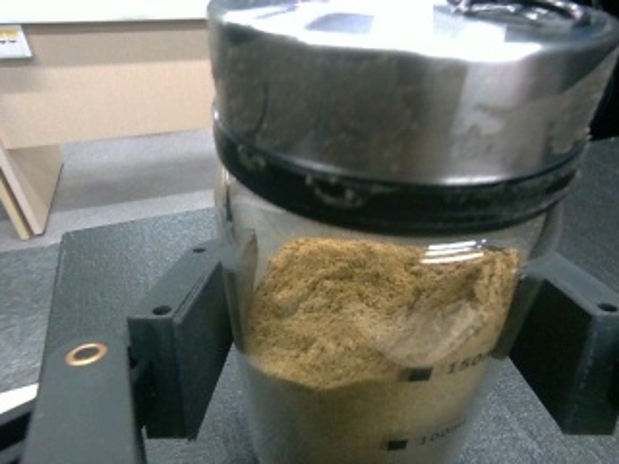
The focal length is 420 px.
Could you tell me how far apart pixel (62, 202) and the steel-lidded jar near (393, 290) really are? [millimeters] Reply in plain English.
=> Straight line: 2031 mm.
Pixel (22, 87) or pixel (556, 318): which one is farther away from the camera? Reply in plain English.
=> pixel (22, 87)
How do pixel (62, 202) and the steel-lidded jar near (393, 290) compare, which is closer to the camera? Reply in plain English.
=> I'd say the steel-lidded jar near (393, 290).
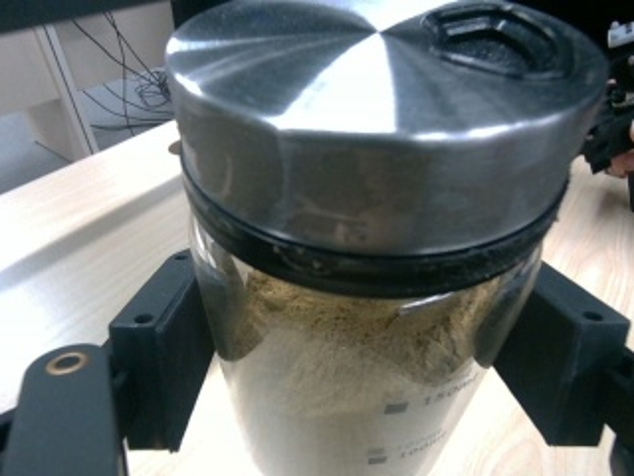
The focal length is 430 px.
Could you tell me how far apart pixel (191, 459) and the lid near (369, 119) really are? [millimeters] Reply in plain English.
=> Straight line: 279 mm.
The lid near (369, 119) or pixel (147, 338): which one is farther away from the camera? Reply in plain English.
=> pixel (147, 338)
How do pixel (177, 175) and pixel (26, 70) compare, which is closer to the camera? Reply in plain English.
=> I'd say pixel (177, 175).
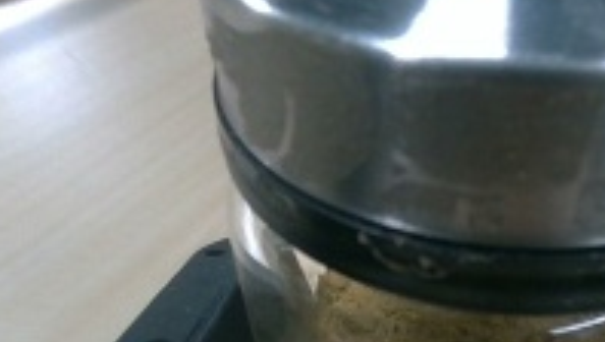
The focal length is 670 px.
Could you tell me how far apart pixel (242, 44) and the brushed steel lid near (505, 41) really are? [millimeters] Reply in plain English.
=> Straight line: 21 mm.
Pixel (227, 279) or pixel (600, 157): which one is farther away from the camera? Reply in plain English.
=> pixel (227, 279)
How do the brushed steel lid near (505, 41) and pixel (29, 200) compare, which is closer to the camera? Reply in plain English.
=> I'd say the brushed steel lid near (505, 41).
